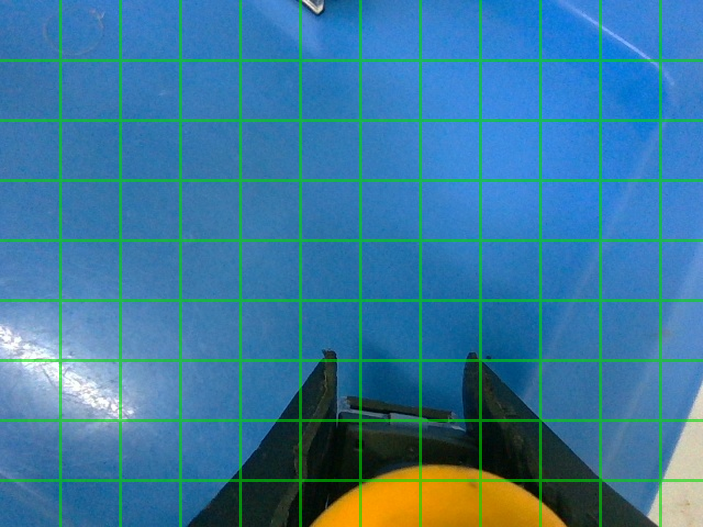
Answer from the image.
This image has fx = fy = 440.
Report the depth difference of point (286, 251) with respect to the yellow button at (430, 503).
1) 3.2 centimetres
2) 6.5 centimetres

2)

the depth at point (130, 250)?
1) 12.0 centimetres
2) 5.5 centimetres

1)

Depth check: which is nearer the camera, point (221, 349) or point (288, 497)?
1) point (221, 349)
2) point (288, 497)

2)

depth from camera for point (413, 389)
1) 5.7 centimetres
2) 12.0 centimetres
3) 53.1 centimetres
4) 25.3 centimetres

2)

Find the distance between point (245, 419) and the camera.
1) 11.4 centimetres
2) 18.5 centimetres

1)

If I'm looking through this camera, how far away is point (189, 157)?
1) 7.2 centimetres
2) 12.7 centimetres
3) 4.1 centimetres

2)

